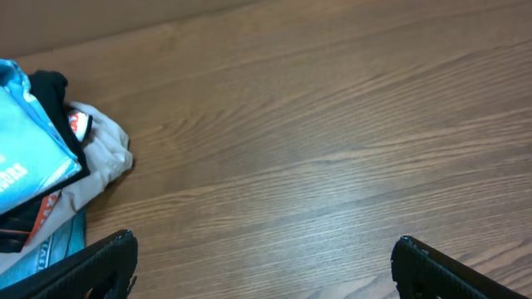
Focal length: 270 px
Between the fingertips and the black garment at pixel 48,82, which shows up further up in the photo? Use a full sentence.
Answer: The black garment at pixel 48,82 is further up in the photo.
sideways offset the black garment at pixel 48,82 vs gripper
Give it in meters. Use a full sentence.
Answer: With respect to the gripper tips, the lateral displacement of the black garment at pixel 48,82 is 0.295 m to the left.
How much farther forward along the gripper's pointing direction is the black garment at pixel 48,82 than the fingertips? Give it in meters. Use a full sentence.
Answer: The approach-axis offset between the TCP and the black garment at pixel 48,82 is 0.292 m.
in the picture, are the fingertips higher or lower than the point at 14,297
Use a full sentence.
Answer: The fingertips are higher in the picture.
